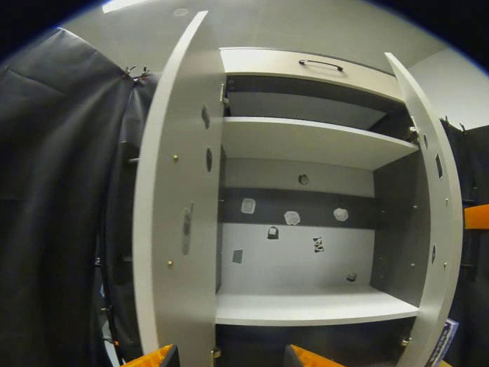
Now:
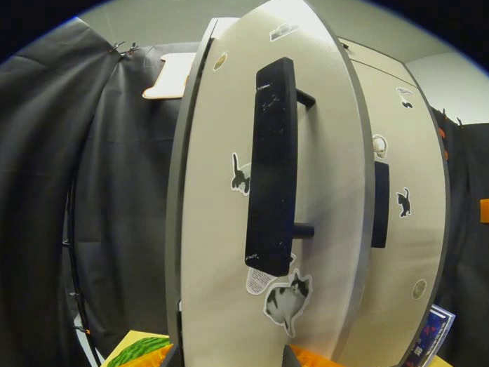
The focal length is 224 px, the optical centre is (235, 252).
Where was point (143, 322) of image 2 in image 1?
hidden
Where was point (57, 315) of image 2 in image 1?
[88, 327]
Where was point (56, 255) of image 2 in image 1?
[89, 274]
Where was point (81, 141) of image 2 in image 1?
[107, 170]
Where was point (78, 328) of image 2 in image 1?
[107, 340]
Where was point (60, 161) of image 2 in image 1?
[90, 189]
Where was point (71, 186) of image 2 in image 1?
[102, 212]
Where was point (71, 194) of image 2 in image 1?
[102, 219]
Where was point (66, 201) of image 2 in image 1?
[97, 225]
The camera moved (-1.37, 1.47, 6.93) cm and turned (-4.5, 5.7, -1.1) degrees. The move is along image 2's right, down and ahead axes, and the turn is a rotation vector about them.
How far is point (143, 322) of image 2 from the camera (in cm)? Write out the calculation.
In image 1: hidden, so can't triangulate
Estimated depth ≈ 73.6 cm
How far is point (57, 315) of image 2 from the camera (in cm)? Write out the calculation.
In image 1: (88, 327)
Lens distortion: too large to triangulate
Estimated depth ≈ 51.5 cm
